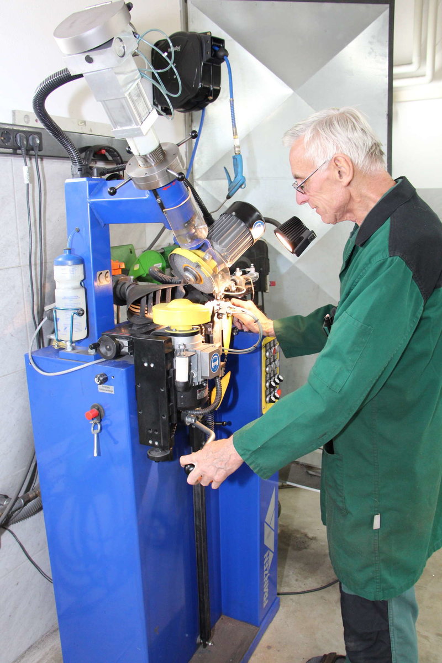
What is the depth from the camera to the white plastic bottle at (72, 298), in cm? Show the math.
Edges: (68, 247), (72, 349)
Actual span across the line of sight ≈ 27.5 cm
Span in the image = √((72 - 68)² + (349 - 247)²) = 102 px
Focal length ≈ 500 px
Depth = focal length · actual span / span in the image = 500 · 27.5 / 102 = 134.8 cm
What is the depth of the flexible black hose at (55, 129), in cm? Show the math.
Edges: (67, 68), (73, 177)
Actual span across the line of sight ≈ 30.1 cm
Span in the image = √((73 - 67)² + (177 - 68)²) = 109 px
Depth = focal length · actual span / span in the image = 500 · 30.1 / 109 = 138.1 cm
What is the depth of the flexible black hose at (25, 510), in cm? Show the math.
Edges: (6, 525), (42, 501)
Actual span across the line of sight ≈ 13.7 cm
Span in the image = √((42 - 6)² + (525 - 501)²) = 43 px
Depth = focal length · actual span / span in the image = 500 · 13.7 / 43 = 159.3 cm
